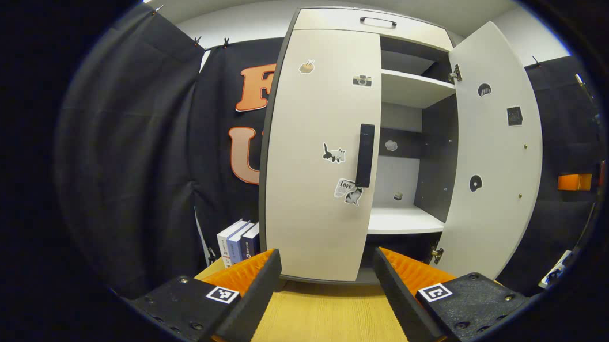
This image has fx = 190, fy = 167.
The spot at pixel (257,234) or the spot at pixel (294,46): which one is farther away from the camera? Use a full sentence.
Of the spot at pixel (257,234) and the spot at pixel (294,46), the camera is farther from the spot at pixel (257,234).

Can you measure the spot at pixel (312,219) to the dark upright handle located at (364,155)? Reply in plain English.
Straight-line distance, the spot at pixel (312,219) to the dark upright handle located at (364,155): 8.5 inches.

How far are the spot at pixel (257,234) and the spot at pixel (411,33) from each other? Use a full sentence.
The segment joining the spot at pixel (257,234) and the spot at pixel (411,33) has a length of 33.5 inches.

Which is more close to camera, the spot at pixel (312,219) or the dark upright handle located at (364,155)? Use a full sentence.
Weighing the spot at pixel (312,219) against the dark upright handle located at (364,155) for camera distance, the nearer is the dark upright handle located at (364,155).

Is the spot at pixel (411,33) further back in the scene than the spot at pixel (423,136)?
no

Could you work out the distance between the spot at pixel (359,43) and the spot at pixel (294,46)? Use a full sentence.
The spot at pixel (294,46) lies at a distance from the spot at pixel (359,43) of about 7.0 inches.

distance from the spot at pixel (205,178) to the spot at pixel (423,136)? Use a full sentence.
distance from the spot at pixel (205,178) to the spot at pixel (423,136) is roughly 45.1 inches

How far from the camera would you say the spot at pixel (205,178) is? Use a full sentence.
Along the camera's viewing axis, the spot at pixel (205,178) is 38.4 inches out.

